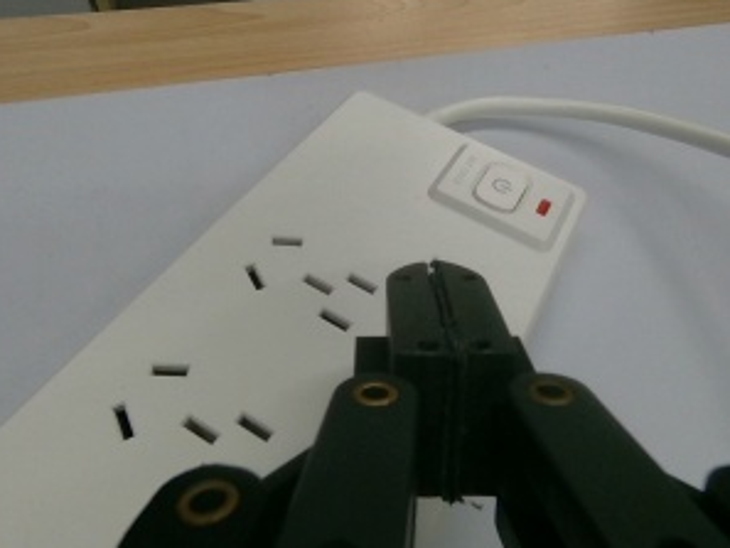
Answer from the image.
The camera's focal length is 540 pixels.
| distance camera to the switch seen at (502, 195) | 0.156 meters |
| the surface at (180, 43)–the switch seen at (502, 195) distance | 0.195 meters |
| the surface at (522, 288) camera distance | 0.141 meters |
